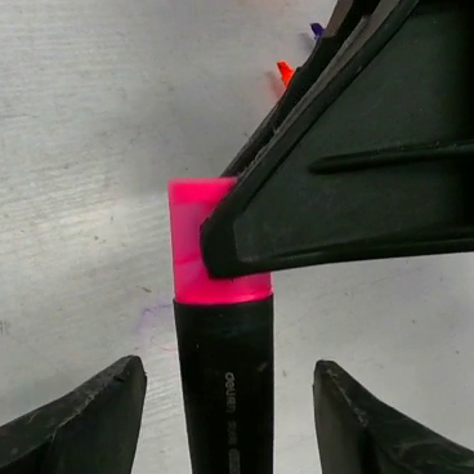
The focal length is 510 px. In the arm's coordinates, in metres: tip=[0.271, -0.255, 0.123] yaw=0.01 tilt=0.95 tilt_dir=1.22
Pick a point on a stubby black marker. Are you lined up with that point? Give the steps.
Stubby black marker: at (226, 412)
Going straight down, the gripper lands at: (227, 370)
Gap right in the picture ≈ -0.002 m
Gap up in the picture ≈ -0.012 m
Picture right, in the arm's axes = (cos(yaw), sin(yaw)) = (cos(0.01), sin(0.01)) = (1.000, 0.010)
Picture up, in the arm's axes = (-sin(yaw), cos(yaw)) = (-0.010, 1.000)
Move = gap right × picture right + gap up × picture up = -0.002 × (1.000, 0.010) + (-0.012) × (-0.010, 1.000) = (-0.002, -0.012) m
Target = tip + move = (0.271, -0.255) + (-0.002, -0.012) = (0.269, -0.267) m
Distance to move = √((-0.002)² + (-0.012)²) = 0.012 m
Lined up (within 0.02 m)? 0.012 < 0.02, so yes
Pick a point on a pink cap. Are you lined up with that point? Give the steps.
Pink cap: at (187, 247)
Going straight down, the gripper lands at: (227, 370)
Gap right in the picture ≈ -0.018 m
Gap up in the picture ≈ 0.033 m
Picture right, in the arm's axes = (cos(yaw), sin(yaw)) = (cos(0.01), sin(0.01)) = (1.000, 0.010)
Picture up, in the arm's axes = (-sin(yaw), cos(yaw)) = (-0.010, 1.000)
Move = gap right × picture right + gap up × picture up = -0.018 × (1.000, 0.010) + 0.033 × (-0.010, 1.000) = (-0.018, 0.033) m
Target = tip + move = (0.271, -0.255) + (-0.018, 0.033) = (0.253, -0.222) m
Distance to move = √((-0.018)² + 0.033²) = 0.038 m
Lined up (within 0.02 m)? 0.038 ≥ 0.02, so no
